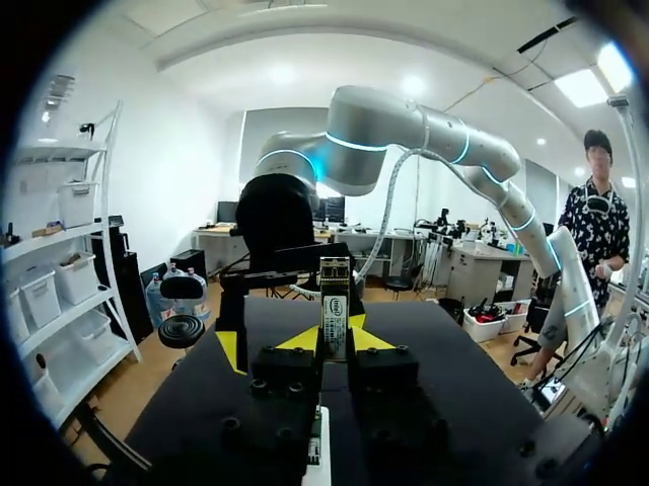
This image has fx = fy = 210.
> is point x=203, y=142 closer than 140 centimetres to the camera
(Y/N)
N
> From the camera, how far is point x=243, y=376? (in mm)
324 millimetres, roughly.
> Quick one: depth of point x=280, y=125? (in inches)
About 110.9 inches from the camera.
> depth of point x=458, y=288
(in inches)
Roughly 71.4 inches.
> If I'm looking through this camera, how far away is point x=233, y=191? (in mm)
Its depth is about 3034 millimetres.
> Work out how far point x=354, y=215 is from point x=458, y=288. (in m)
approx 1.733 metres
